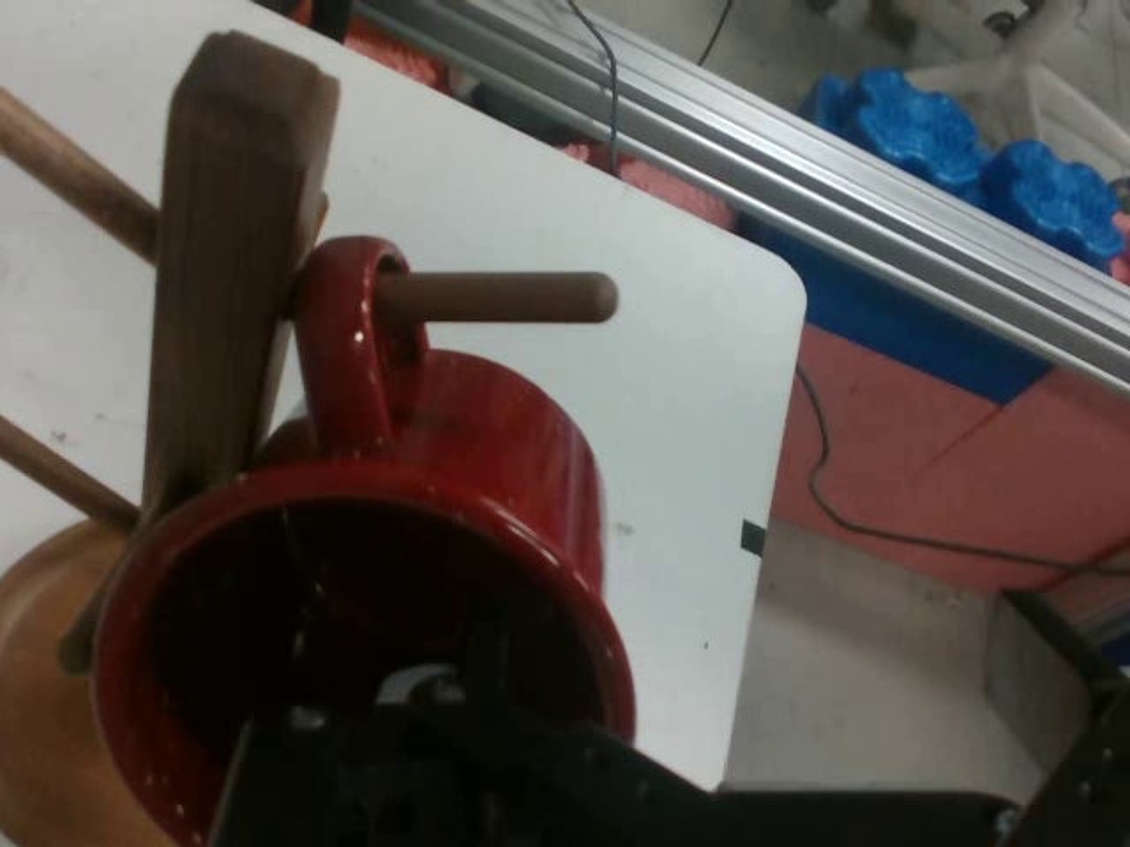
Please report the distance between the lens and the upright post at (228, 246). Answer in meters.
approx. 0.188 m
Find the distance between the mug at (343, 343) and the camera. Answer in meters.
approx. 0.195 m
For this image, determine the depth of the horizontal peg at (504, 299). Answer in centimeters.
approx. 19.3 cm
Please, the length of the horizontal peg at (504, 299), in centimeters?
approx. 4.6 cm
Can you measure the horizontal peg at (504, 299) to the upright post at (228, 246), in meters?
approx. 0.049 m
